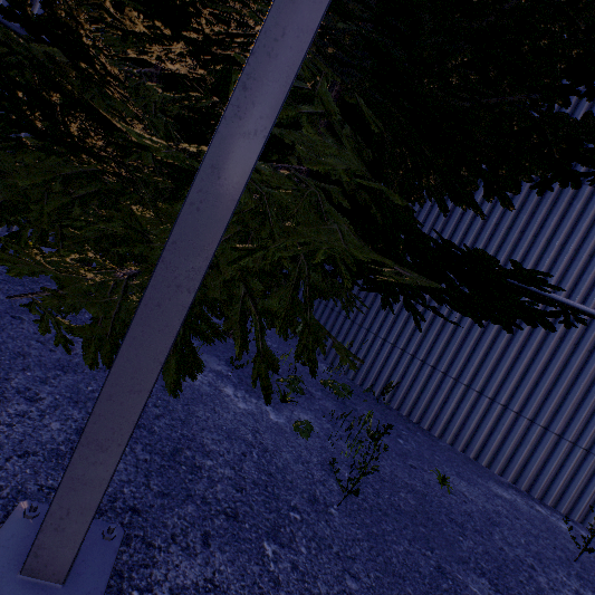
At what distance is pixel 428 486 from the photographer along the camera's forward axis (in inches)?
168

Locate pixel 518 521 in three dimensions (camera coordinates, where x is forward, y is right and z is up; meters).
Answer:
(4.57, 2.60, -2.64)

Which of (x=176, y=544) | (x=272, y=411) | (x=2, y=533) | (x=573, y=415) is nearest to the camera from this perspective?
(x=2, y=533)

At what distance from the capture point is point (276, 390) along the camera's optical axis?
4747mm

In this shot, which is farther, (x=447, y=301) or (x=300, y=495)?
(x=447, y=301)

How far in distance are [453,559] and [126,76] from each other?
251 inches

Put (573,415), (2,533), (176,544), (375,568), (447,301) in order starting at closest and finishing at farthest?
1. (2,533)
2. (176,544)
3. (375,568)
4. (447,301)
5. (573,415)

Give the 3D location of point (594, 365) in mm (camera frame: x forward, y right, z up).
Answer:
(5493, 4252, -955)

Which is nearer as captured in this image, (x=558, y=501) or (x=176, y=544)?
(x=176, y=544)

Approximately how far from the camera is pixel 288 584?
216 cm

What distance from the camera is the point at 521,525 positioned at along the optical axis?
14.9 feet

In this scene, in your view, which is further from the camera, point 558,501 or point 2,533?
point 558,501

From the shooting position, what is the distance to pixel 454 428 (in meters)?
6.08

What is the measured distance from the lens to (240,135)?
1.24 metres

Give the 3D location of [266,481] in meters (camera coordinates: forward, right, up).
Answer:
(2.92, -0.26, -1.46)

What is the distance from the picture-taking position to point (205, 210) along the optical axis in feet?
4.19

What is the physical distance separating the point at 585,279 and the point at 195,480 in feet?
19.7

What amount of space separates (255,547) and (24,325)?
2836 mm

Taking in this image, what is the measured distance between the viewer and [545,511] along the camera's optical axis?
533 cm

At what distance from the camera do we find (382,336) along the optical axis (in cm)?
677

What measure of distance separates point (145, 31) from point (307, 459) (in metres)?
4.81

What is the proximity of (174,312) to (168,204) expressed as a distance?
348 centimetres

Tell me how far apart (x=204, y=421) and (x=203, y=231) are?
246cm
